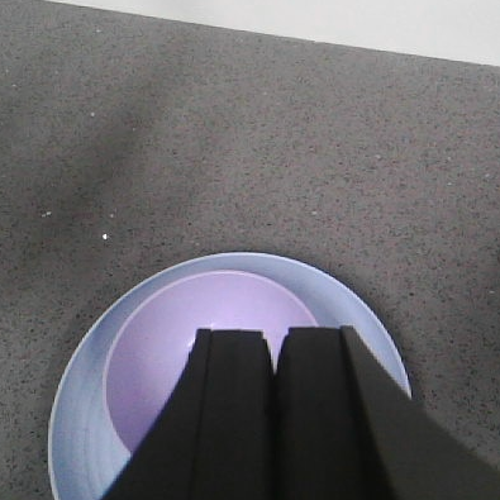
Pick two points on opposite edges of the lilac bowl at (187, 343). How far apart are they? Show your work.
Real size ~ 12.3 cm
Edges: (105, 396), (280, 285)
Apparent size = sqrt((280 - 105)**2 + (396 - 285)**2) = 207 px
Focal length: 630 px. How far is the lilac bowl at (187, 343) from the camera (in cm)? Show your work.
Depth = focal length * real size / apparent size = 630 * 12.3 / 207 = 37.4 cm
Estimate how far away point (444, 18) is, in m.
0.583
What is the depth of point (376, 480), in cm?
7.5
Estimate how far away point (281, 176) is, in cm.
53.4
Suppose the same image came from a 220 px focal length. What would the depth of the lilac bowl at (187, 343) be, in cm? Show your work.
Depth = focal length * real size / apparent size = 220 * 12.3 / 207 = 13.1 cm
